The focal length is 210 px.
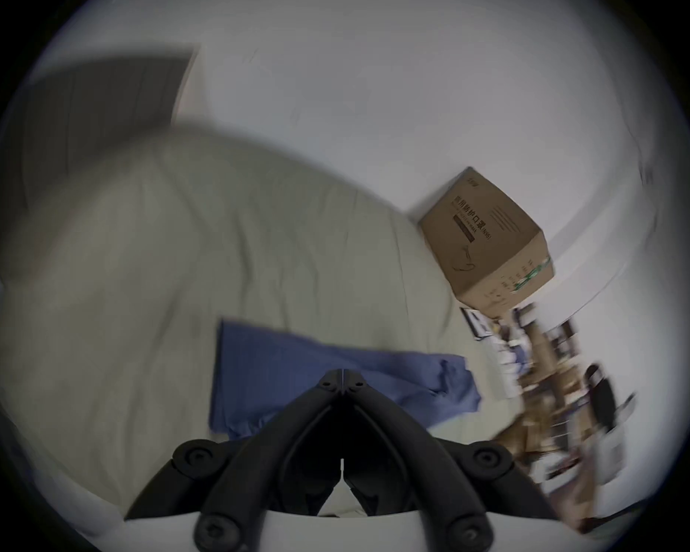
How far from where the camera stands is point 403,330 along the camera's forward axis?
0.479 metres

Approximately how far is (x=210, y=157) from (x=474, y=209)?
1124 mm

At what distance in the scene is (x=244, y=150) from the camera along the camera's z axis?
58.8 cm

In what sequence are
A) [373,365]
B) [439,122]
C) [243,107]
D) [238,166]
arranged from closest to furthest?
1. [373,365]
2. [238,166]
3. [243,107]
4. [439,122]

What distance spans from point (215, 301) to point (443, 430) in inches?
21.30

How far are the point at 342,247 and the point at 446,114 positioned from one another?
92.3 centimetres

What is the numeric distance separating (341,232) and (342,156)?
1.948 ft

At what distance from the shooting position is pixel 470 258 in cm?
86.4

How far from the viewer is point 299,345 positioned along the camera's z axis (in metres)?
0.305

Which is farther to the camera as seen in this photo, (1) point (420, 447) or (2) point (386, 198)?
(2) point (386, 198)

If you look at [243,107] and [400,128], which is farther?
[400,128]

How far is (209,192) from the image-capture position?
38.7 centimetres

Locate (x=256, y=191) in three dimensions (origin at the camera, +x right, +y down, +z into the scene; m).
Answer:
(-0.226, -0.216, 0.480)

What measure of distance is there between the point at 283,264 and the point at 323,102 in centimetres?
81.4

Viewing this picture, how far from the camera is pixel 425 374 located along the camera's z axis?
415 mm

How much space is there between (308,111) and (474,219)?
92.9 centimetres

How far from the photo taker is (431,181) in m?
1.071

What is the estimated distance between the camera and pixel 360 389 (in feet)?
0.258

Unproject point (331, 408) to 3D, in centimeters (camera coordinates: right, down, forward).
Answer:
(-0.5, 5.3, 7.3)

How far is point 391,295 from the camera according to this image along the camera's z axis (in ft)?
1.752

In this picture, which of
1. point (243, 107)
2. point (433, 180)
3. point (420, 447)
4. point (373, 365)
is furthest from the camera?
point (433, 180)

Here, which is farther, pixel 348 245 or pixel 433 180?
pixel 433 180

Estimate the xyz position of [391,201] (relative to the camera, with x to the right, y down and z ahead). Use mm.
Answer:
(249, -403, 1077)
